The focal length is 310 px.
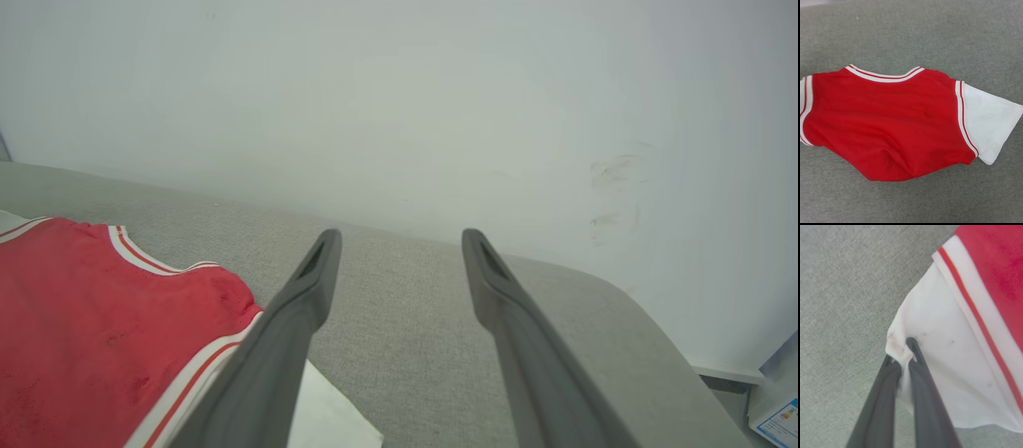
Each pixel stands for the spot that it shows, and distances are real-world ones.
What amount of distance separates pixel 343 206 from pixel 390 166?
13.1cm

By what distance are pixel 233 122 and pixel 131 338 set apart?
48.0 cm

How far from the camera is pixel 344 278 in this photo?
1.038ft

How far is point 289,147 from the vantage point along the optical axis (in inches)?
23.09

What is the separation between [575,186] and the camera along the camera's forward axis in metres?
0.53

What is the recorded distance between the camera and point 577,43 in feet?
1.46

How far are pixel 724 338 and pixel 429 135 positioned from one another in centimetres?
77.9

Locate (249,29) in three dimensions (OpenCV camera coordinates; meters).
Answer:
(-0.250, -0.328, 0.506)

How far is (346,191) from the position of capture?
1.993 ft

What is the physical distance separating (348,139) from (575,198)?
1.398 ft

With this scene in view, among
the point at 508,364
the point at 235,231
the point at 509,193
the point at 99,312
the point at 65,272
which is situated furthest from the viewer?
the point at 509,193

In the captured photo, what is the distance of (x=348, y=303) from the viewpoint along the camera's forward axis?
0.931 feet

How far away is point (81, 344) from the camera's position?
199 mm

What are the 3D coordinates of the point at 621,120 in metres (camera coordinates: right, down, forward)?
(0.361, -0.164, 0.478)

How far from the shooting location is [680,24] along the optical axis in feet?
1.36

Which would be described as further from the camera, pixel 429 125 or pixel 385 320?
pixel 429 125

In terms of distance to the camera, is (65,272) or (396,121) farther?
(396,121)

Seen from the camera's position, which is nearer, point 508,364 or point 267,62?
point 508,364

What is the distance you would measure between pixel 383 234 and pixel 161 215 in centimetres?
28.2

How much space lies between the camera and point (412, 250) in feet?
1.29

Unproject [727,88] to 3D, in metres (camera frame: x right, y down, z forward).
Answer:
(0.507, -0.204, 0.436)

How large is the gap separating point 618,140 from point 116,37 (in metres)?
0.93

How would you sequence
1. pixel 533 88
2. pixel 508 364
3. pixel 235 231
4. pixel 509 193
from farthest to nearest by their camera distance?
pixel 509 193, pixel 533 88, pixel 235 231, pixel 508 364
